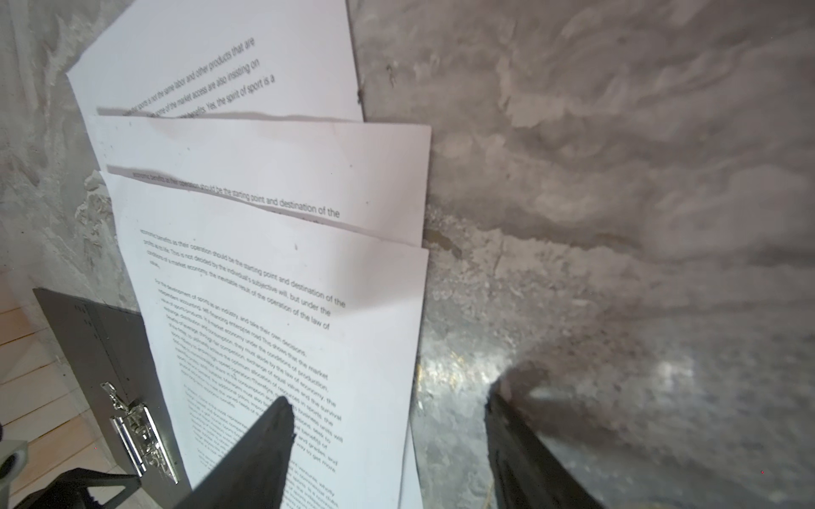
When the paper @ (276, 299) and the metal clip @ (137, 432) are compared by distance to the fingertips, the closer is the paper.
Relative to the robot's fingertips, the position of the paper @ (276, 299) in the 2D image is higher.
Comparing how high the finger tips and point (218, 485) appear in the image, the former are higher.
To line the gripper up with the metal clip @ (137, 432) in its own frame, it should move 26.7 cm to the left and 21.3 cm down.
